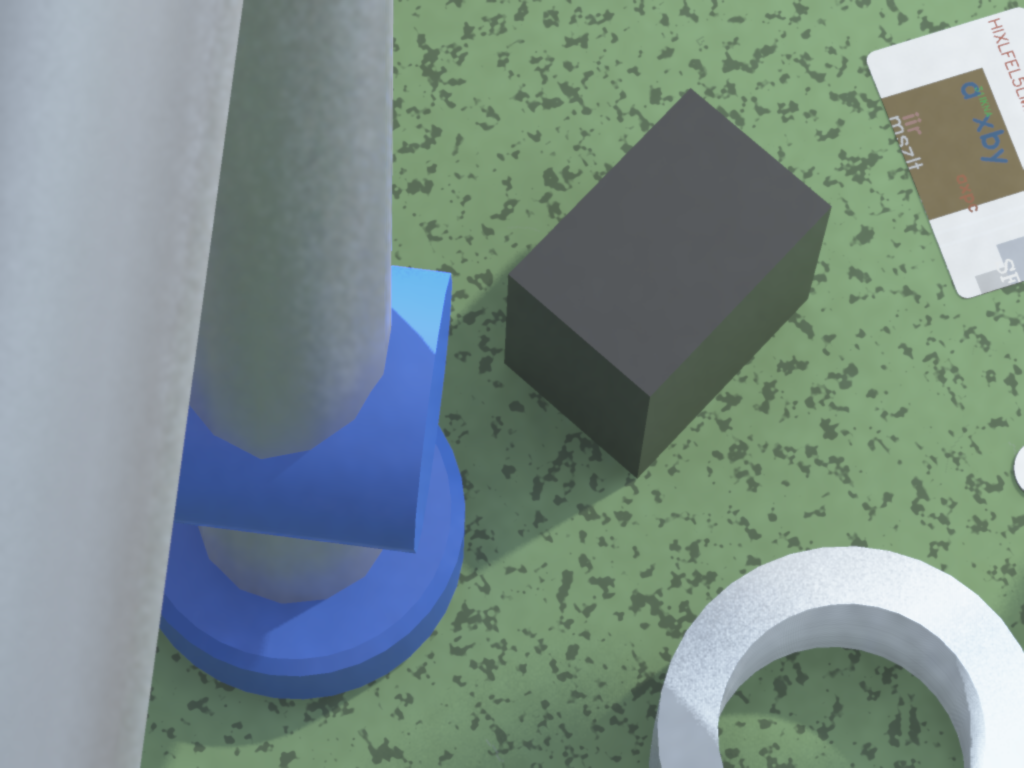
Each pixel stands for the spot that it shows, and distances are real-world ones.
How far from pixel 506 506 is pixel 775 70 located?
0.542 ft

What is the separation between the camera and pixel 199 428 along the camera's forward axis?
102.0cm

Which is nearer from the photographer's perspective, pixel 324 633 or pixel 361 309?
pixel 361 309

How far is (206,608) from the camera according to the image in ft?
3.751

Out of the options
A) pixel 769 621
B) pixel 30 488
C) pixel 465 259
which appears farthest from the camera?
pixel 465 259

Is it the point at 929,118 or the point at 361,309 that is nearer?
the point at 361,309

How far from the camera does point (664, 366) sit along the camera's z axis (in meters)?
1.124

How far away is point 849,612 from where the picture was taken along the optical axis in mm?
1143

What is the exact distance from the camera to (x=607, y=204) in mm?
1139

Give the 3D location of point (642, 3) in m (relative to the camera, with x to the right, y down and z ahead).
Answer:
(0.041, -0.119, 1.245)

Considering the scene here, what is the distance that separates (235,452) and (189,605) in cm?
13.2

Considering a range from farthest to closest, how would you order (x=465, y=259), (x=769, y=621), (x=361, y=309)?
(x=465, y=259) → (x=769, y=621) → (x=361, y=309)

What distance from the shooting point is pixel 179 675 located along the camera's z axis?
3.848 ft

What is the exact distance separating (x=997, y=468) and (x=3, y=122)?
0.704 metres

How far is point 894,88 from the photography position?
123.6cm

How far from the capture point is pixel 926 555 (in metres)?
1.189

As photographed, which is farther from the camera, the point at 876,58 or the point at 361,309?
the point at 876,58

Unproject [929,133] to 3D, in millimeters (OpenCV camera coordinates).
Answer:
(129, -78, 1232)

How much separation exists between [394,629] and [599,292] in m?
0.114

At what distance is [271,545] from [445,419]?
0.125 metres

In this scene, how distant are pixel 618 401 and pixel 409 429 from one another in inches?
5.57

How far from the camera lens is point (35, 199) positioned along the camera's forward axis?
530 millimetres

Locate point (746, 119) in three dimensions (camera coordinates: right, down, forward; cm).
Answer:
(7.3, -8.2, 123.3)
